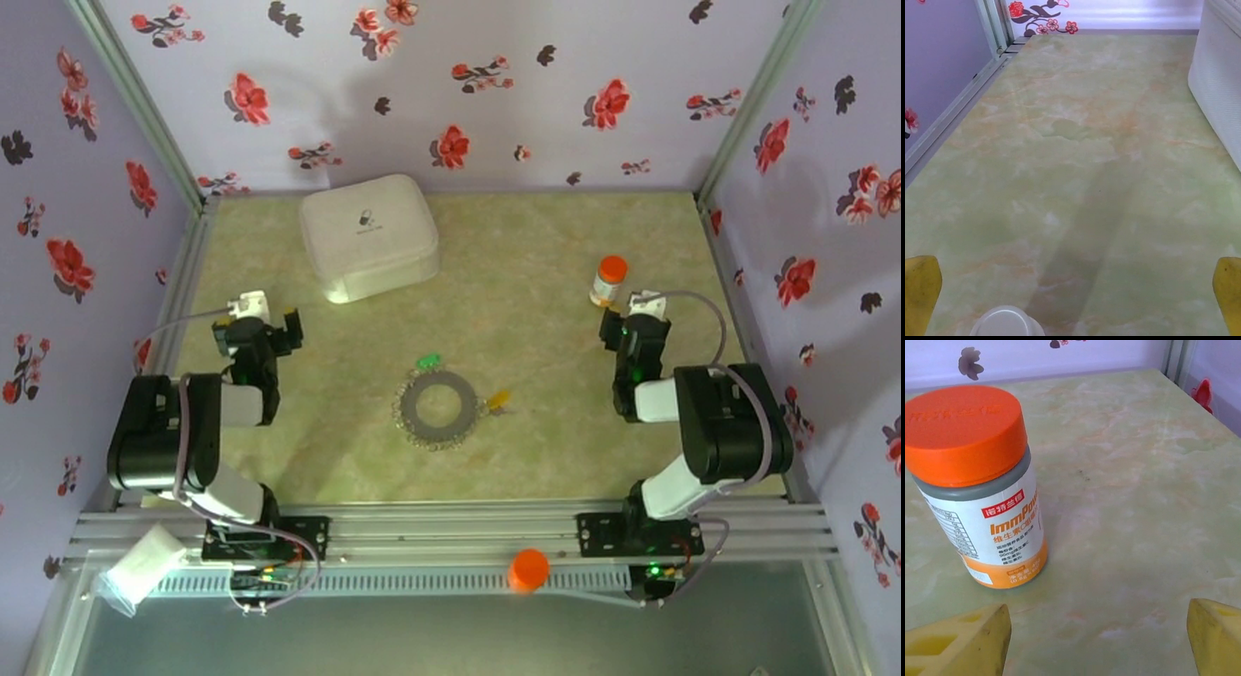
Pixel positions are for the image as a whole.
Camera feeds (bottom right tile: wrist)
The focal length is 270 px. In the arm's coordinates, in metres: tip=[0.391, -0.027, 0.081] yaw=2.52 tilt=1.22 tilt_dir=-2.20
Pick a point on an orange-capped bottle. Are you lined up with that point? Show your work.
Orange-capped bottle: pixel (973, 479)
Where the gripper would land if lowered straight down: (1096, 672)
Offset right in the image: about -0.047 m
Offset up in the image: about 0.042 m
Image right, in the arm's axes = (cos(yaw), sin(yaw)) = (cos(2.52), sin(2.52)) = (-0.813, 0.582)
Image up, in the arm's axes = (-sin(yaw), cos(yaw)) = (-0.582, -0.813)
Move = offset right * image right + offset up * image up = -0.047 * (-0.813, 0.582) + 0.042 * (-0.582, -0.813) = (0.014, -0.061) m
Goal = tip + move = (0.391, -0.027) + (0.014, -0.061) = (0.405, -0.088) m
Length of the move = sqrt(0.014^2 + (-0.061)^2) = 0.063 m
Lined up (within 0.02 m)? 0.063 >= 0.02, so no
